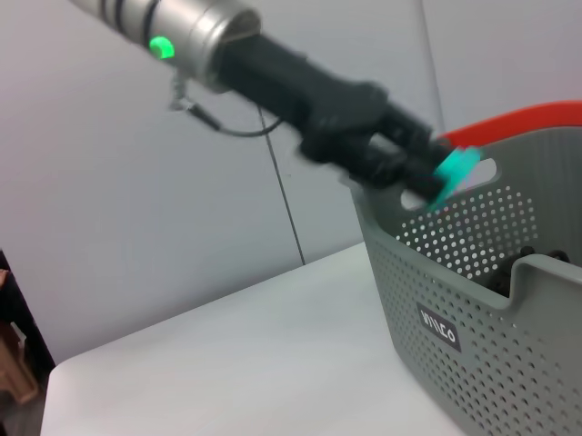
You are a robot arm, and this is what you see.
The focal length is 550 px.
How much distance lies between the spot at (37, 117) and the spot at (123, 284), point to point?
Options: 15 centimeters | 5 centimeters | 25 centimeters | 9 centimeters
25 centimeters
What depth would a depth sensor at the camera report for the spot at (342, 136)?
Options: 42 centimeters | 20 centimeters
42 centimeters
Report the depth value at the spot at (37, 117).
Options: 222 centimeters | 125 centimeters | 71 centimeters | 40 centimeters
71 centimeters
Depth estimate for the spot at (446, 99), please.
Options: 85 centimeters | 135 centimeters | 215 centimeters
85 centimeters
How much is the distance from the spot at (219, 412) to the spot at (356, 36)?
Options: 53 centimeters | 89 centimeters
53 centimeters
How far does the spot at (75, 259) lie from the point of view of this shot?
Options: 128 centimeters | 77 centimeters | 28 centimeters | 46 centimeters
77 centimeters
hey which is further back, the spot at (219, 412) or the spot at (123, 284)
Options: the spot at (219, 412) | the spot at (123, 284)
the spot at (123, 284)
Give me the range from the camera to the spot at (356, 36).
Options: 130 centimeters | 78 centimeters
78 centimeters
